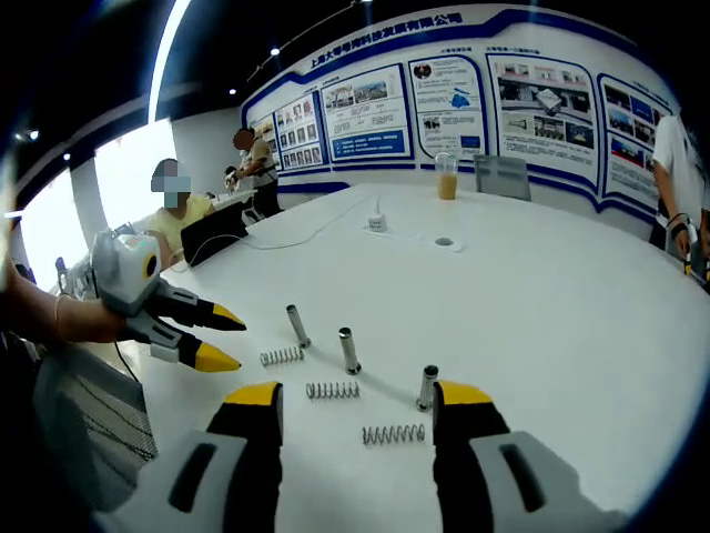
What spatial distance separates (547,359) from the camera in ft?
0.619

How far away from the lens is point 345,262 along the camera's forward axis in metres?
0.445

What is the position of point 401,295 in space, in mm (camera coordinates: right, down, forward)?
(62, 31, 336)

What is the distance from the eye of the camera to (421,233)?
0.527 meters

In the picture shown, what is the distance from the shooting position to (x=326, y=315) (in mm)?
317

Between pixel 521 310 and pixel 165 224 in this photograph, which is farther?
pixel 165 224

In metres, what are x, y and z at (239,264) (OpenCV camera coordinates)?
(-0.289, -0.023, 0.512)

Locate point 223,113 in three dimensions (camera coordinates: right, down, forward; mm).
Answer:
(-2667, -3168, 3210)

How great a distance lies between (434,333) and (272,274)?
326 mm

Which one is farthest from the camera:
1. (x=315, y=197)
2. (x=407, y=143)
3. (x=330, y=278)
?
(x=315, y=197)

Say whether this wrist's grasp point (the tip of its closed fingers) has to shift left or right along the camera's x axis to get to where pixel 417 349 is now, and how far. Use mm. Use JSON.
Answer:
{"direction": "right", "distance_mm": 62}

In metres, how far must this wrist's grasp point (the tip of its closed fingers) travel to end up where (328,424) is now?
0.098

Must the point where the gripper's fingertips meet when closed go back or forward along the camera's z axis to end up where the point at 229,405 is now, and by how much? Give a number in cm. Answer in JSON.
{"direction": "back", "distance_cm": 5.1}

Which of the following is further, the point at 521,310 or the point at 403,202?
the point at 403,202

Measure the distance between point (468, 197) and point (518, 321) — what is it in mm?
706

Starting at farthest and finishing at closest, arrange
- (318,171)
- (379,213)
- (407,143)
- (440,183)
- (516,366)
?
(318,171)
(407,143)
(440,183)
(379,213)
(516,366)

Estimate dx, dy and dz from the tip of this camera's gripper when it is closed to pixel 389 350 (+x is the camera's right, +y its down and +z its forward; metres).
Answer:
(0.031, 0.024, 0.126)

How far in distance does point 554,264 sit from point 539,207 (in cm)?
51.3

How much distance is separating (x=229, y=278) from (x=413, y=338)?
40.6 cm

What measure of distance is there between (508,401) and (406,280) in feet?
0.790

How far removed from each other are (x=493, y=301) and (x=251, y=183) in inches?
99.04

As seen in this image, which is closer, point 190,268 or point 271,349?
point 271,349

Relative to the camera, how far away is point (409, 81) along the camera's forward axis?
1615 millimetres

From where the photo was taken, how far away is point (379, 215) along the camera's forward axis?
1.783 ft

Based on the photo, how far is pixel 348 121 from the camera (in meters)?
2.279

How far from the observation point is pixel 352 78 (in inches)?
75.26

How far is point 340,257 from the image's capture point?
47.0 centimetres
